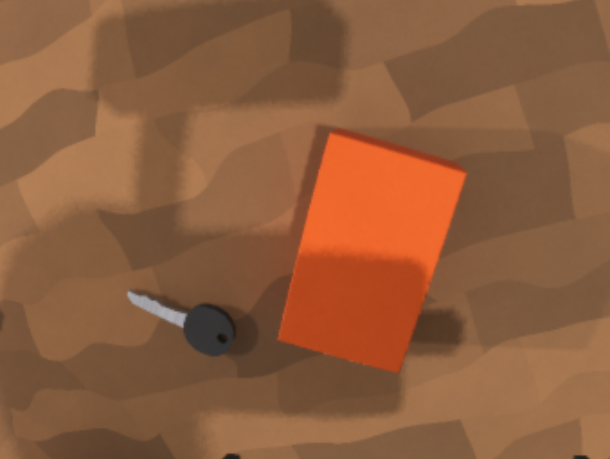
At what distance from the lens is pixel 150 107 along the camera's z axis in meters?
0.17

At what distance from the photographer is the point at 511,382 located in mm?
168

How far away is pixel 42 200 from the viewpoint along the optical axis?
18.4 cm

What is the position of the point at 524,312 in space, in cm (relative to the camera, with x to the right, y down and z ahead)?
(7.5, 2.9, 16.1)

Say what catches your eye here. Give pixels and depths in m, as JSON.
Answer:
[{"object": "block", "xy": [369, 249], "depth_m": 0.141}, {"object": "key", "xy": [195, 323], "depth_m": 0.180}]

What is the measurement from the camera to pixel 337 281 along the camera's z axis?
5.73 inches

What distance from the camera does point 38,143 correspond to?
178mm

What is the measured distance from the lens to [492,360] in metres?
0.17

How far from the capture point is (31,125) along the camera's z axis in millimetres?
177

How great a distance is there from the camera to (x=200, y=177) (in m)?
0.17
